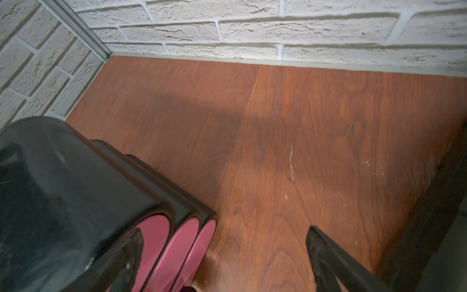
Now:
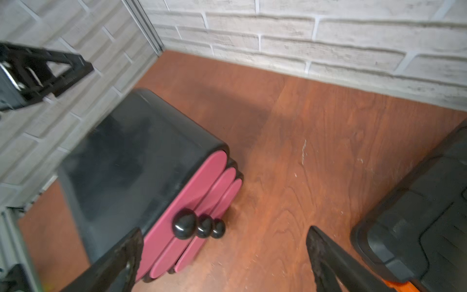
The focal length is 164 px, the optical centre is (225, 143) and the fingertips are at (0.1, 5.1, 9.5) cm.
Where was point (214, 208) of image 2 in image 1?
[175, 282]
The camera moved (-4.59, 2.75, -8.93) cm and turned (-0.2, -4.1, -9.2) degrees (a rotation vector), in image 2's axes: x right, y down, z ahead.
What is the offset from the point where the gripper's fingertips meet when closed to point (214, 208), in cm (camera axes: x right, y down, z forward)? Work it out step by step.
In image 1: (175, 282)
Lens distortion: small
With the camera's turn undone = (175, 282) rotated by (0.2, 4.1, 9.2) degrees = (167, 269)
Shift in y = 269 - 208 = 61 px
Pixels from centre = 269 - 143 = 126 px
Depth = (focal length * move down - pixels from centre * move ahead) / shift = (164 * 2.75 - 126 * (-8.93)) / 61 = (451 - (-1125.18)) / 61 = 1576.18 / 61 = 25.8 cm
Right of the camera ~ -1.7 cm
Down from the camera ~ 9.6 cm
Offset = (right, down, depth) - fingertips = (-1.7, 9.6, 25.8) - (0.1, 5.1, 9.5) = (-1.8, 4.5, 16.3) cm
Between the fingers? no
